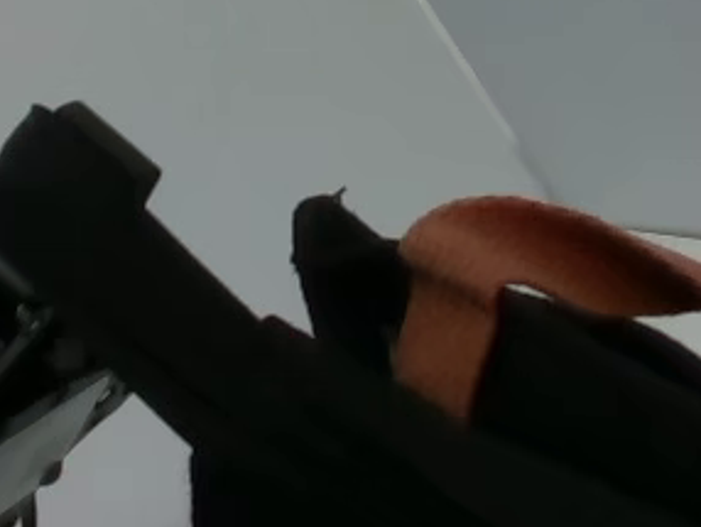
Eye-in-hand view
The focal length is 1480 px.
Of the spot at (30, 332) and the spot at (204, 209), which has the smaller depth?
Options: the spot at (30, 332) | the spot at (204, 209)
the spot at (30, 332)
Depth reading at the spot at (11, 437)?
Options: 7.0cm | 21.6cm | 10.2cm | 14.8cm
21.6cm
Any idea how far the spot at (381, 185) is from the spot at (251, 214)?
Options: 7.9cm | 71.0cm | 16.4cm | 34.2cm
7.9cm
Check whether the distance from the camera to the spot at (128, 449) is below 30cm.
Options: Yes | No
No
